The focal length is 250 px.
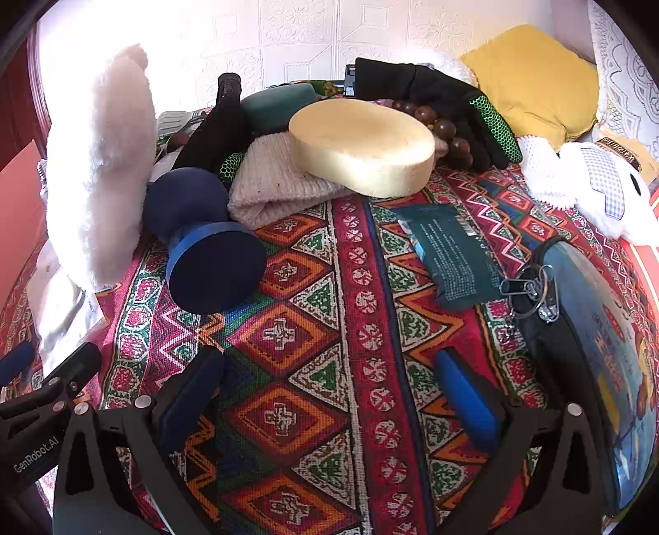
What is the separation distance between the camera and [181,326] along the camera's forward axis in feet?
0.27

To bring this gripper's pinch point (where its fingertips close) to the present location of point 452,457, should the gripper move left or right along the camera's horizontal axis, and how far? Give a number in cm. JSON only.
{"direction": "right", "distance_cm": 3.8}

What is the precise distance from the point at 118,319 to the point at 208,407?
5.9cm

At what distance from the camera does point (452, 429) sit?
62mm

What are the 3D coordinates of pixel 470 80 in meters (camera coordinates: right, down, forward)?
(0.313, -0.413, 0.360)

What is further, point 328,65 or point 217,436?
point 328,65

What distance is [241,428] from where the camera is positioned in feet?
0.20

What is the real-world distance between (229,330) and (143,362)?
1.47 inches

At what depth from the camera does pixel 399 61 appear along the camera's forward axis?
0.42 metres

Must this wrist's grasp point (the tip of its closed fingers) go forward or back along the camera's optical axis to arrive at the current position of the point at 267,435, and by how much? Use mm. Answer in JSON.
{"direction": "back", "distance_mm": 68}

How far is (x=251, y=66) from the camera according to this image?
0.43 meters

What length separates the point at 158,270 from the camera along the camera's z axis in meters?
0.10

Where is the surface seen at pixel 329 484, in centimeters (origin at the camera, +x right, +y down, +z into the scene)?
(0.1, 5.9, 5.2)

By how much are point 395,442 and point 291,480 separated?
0.105ft

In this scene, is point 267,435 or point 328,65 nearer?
point 267,435

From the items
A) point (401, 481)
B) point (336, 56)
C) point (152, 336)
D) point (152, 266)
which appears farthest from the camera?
point (336, 56)

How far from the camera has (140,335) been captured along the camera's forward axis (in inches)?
3.03

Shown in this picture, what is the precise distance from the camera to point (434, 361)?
0.251 ft

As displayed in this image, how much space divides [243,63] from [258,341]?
2.103 ft

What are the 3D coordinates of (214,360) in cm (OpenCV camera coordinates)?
(-3.5, 2.8, 7.1)

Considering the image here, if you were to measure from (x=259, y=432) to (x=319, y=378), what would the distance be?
0.084ft

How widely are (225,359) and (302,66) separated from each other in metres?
0.63

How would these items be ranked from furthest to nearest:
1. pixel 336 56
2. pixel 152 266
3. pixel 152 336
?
pixel 336 56, pixel 152 266, pixel 152 336

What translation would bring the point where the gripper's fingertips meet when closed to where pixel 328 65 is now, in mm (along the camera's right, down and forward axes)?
(4, -518, 316)

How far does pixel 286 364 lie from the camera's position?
0.08 m

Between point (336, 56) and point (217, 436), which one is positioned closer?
point (217, 436)

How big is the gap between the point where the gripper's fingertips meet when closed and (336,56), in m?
0.61
